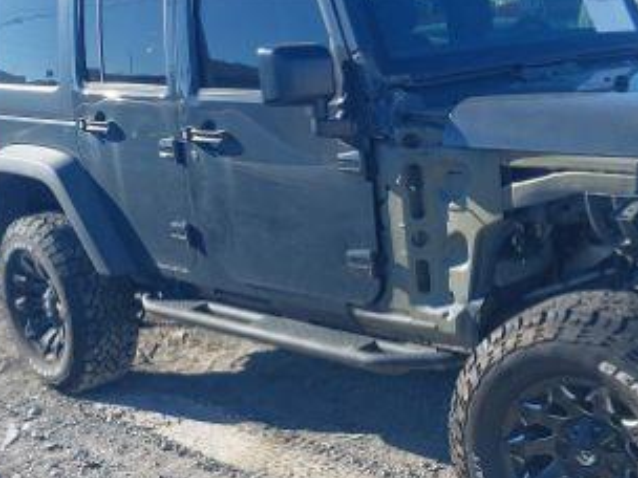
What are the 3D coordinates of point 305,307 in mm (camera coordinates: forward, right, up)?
(4814, -55, -282)

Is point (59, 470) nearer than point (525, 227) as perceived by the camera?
No

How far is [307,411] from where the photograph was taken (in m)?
5.65

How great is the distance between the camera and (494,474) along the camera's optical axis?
12.5ft

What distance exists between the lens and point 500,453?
381cm

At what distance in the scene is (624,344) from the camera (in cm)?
341

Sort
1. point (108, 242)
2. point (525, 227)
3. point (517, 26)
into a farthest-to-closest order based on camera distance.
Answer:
point (108, 242) > point (517, 26) > point (525, 227)

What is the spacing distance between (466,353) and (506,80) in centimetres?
111

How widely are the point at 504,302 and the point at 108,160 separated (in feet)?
7.66

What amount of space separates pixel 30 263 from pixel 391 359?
2683 mm

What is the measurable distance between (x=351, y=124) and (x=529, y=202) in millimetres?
798

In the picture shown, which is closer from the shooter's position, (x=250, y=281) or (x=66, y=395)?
(x=250, y=281)

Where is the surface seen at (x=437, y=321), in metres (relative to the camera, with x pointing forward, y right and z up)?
(4.21, 0.43, -0.30)

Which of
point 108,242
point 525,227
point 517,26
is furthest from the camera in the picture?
point 108,242

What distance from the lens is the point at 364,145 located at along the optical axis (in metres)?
4.29

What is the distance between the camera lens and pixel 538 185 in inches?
147

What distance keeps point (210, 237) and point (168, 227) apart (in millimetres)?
323

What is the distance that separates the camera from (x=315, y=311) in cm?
479

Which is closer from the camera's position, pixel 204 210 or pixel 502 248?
pixel 502 248

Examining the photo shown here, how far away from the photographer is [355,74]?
428 centimetres

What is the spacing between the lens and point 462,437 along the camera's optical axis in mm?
3861

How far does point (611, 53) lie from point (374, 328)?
1655mm

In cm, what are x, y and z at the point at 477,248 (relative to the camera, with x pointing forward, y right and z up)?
(400, 55, -3)
